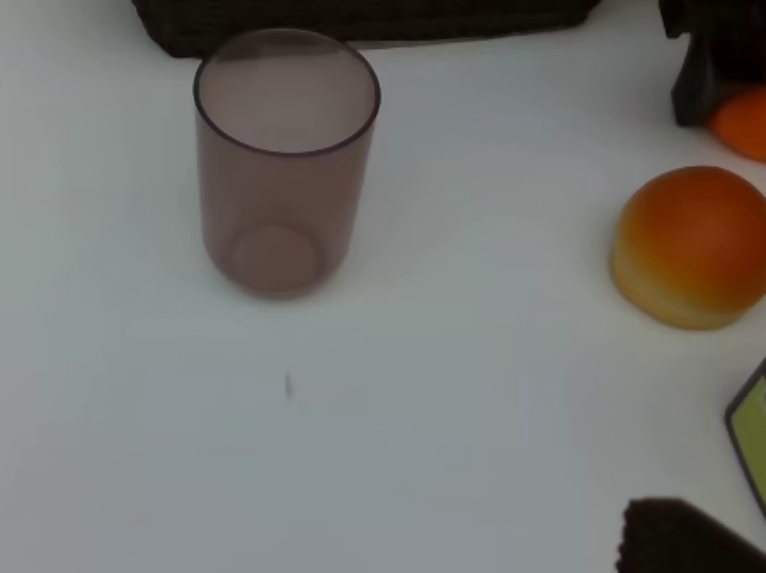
Question: fingertips to the cup, forward component along the gripper's axis only?
[A] 29.3 cm
[B] 15.3 cm
Answer: [A]

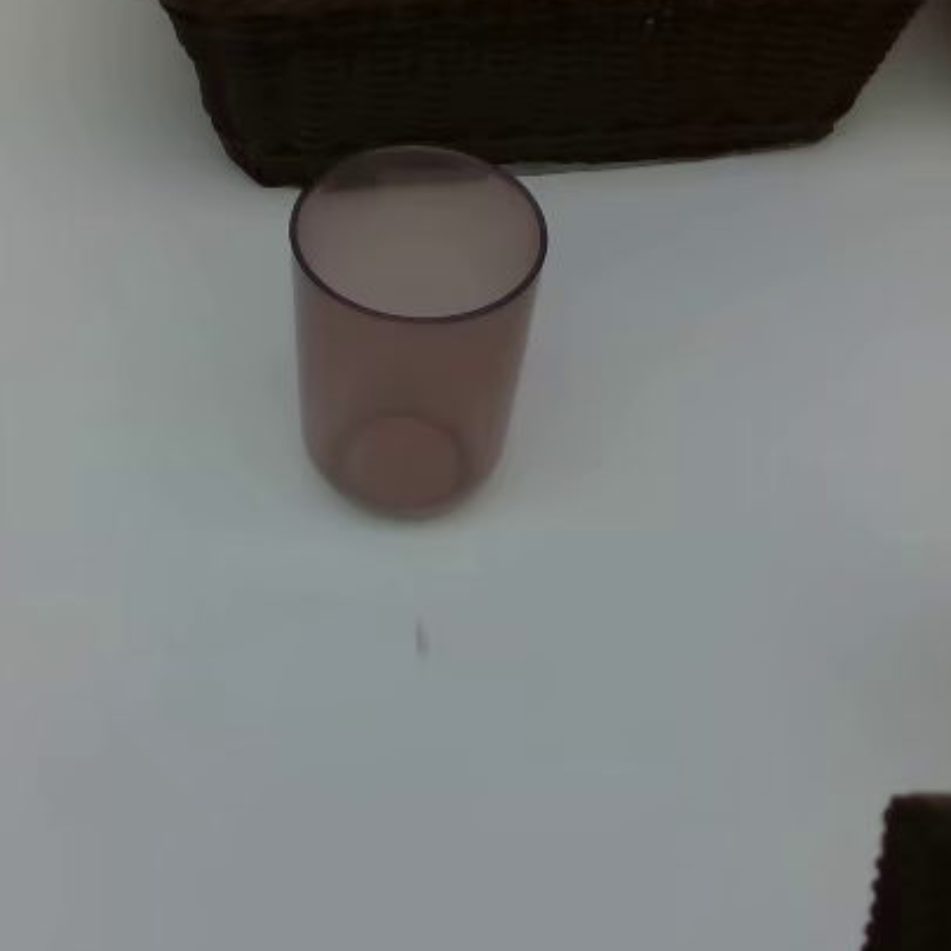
Question: fingertips to the cup, forward component along the gripper's axis only?
[A] 29.4 cm
[B] 19.0 cm
[C] 69.9 cm
[D] 45.3 cm
Answer: [A]

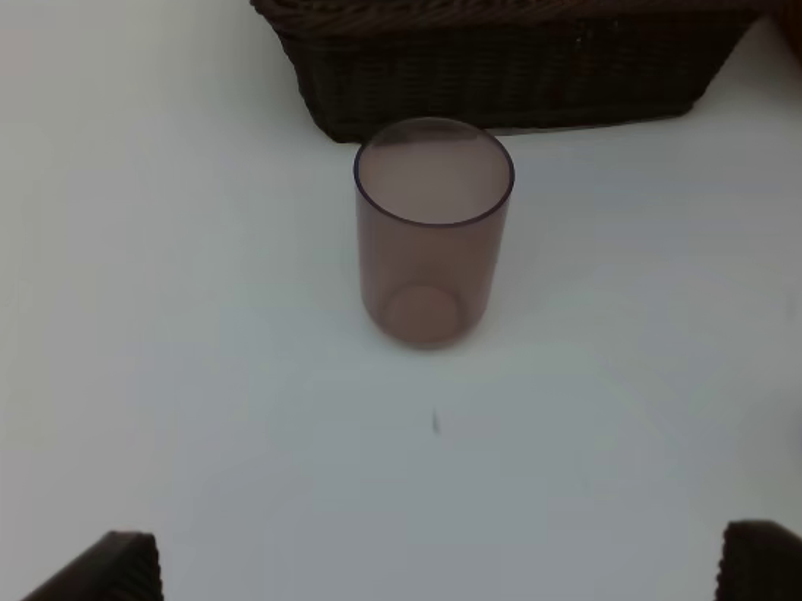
Question: fingertips to the dark basket at (483,54), forward component along the gripper's axis only?
[A] 21.9 cm
[B] 39.3 cm
Answer: [B]

